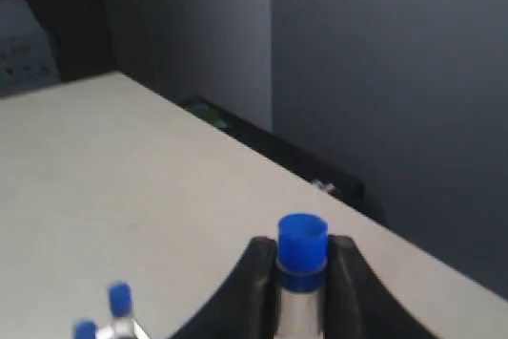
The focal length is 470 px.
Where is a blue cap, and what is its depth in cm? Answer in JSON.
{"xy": [303, 231], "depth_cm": 10.8}
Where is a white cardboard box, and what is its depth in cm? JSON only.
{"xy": [29, 66], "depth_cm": 139.5}
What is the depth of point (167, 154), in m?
0.629
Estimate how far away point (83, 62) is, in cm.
166.2
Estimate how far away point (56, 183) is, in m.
0.558
